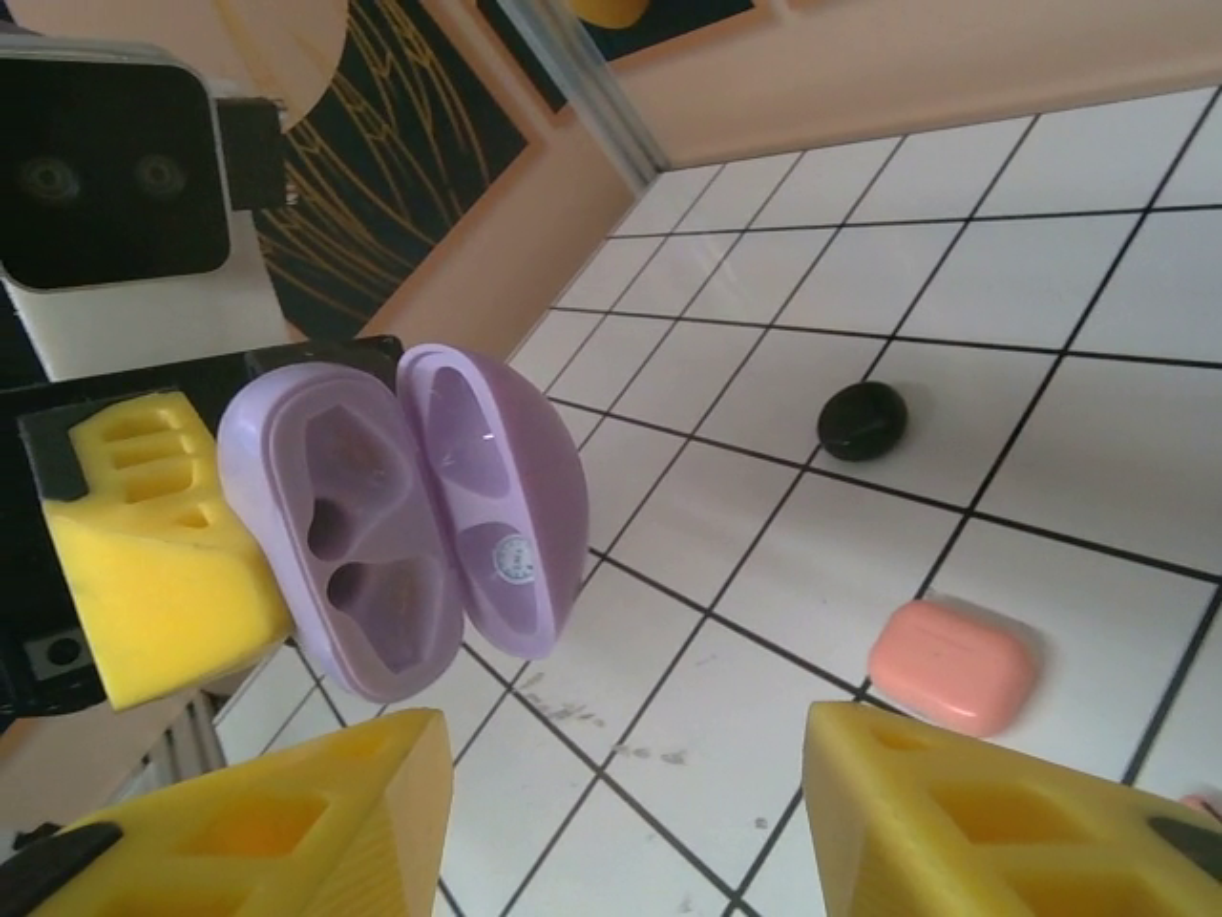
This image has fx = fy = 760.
- the lilac case at (426,505) span across: 0.044 m
- which nearer the pink case at (948,663) vs the lilac case at (426,505): The lilac case
